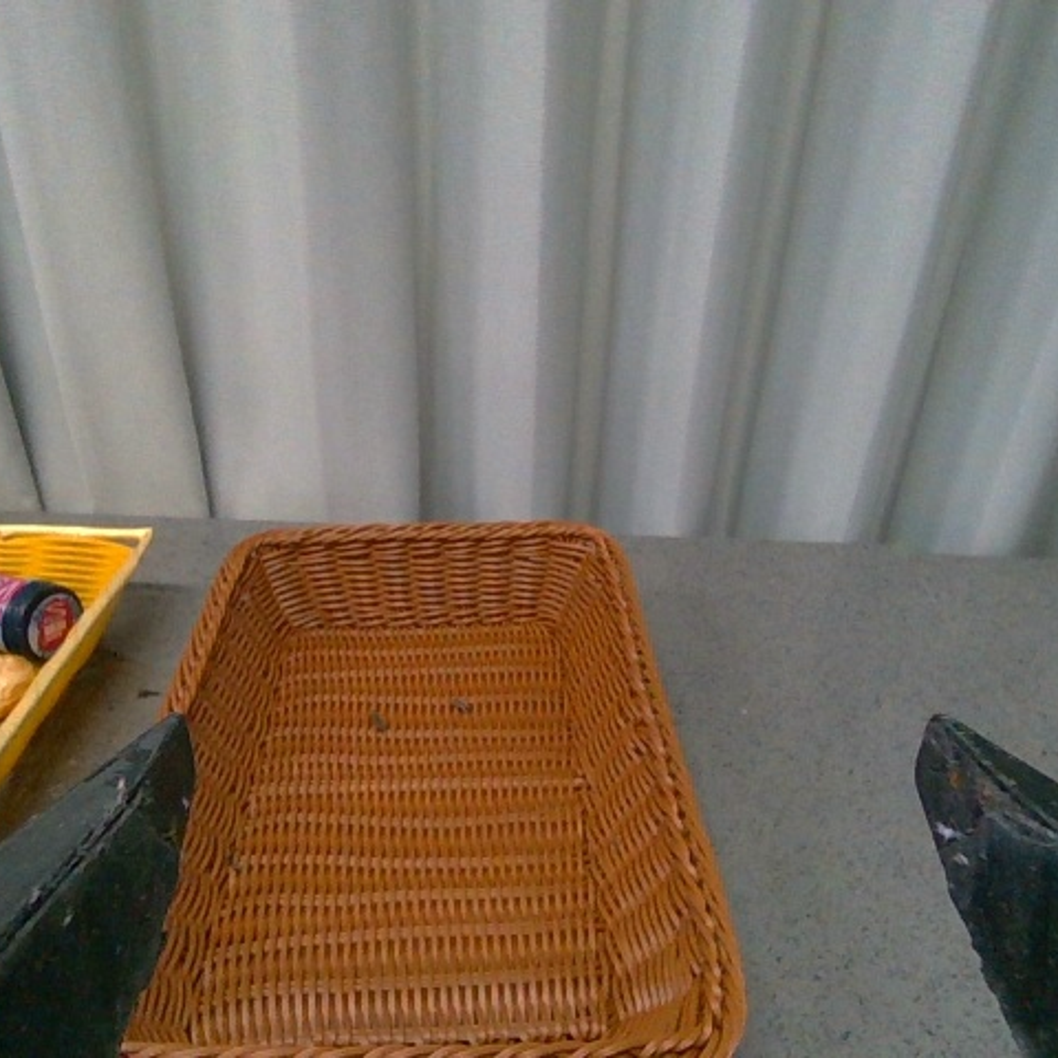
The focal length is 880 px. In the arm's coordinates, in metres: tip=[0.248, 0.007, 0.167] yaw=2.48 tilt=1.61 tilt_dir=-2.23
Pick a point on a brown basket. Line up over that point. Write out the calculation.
Brown basket: at (424, 838)
Where the gripper would land: below the image
Error right in the image ≈ -0.035 m
Error up in the image ≈ 0.222 m
Image right, in the arm's axes = (cos(yaw), sin(yaw)) = (cos(2.48), sin(2.48)) = (-0.789, 0.614)
Image up, in the arm's axes = (-sin(yaw), cos(yaw)) = (-0.614, -0.789)
Move = error right × image right + error up × image up = -0.035 × (-0.789, 0.614) + 0.222 × (-0.614, -0.789) = (-0.109, -0.197) m
Target = tip + move = (0.248, 0.007) + (-0.109, -0.197) = (0.139, -0.190) m
Distance to move = √((-0.109)² + (-0.197)²) = 0.225 m
Already lined up (within 0.02 m)? 0.225 ≥ 0.02, so no
